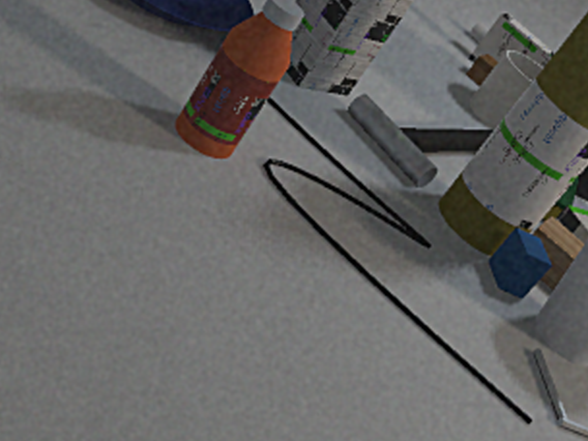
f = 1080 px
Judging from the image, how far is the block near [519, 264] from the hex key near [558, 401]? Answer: The block near [519, 264] and the hex key near [558, 401] are 14.6 cm apart.
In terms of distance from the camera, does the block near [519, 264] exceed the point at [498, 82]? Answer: no
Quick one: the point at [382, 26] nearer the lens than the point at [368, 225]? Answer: no
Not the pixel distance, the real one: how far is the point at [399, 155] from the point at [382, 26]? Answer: The straight-line distance between the point at [399, 155] and the point at [382, 26] is 13.4 cm.
